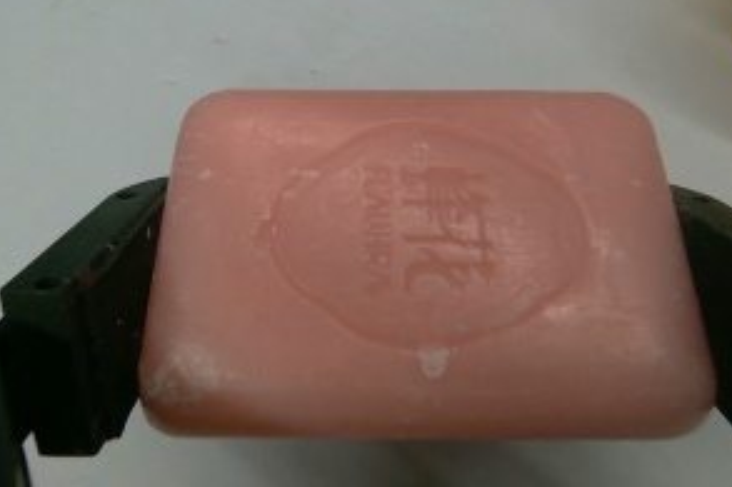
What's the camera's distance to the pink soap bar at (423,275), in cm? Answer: 7.2 cm or so.
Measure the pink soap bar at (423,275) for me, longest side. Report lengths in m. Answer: Best guess, 0.073 m.
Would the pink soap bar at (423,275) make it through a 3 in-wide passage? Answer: yes
